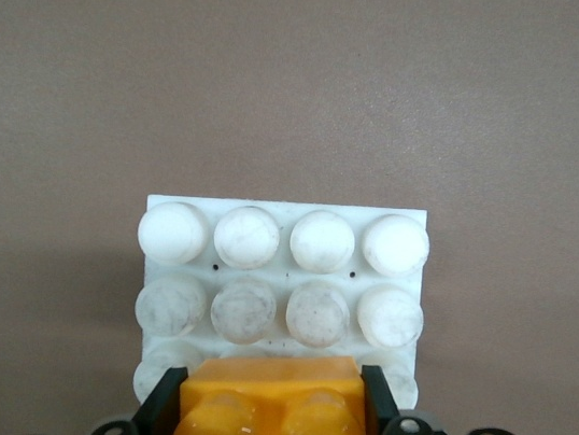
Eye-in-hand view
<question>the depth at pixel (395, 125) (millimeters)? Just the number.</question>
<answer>190</answer>
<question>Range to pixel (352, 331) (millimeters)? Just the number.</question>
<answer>184</answer>
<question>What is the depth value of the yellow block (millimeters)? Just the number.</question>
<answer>136</answer>
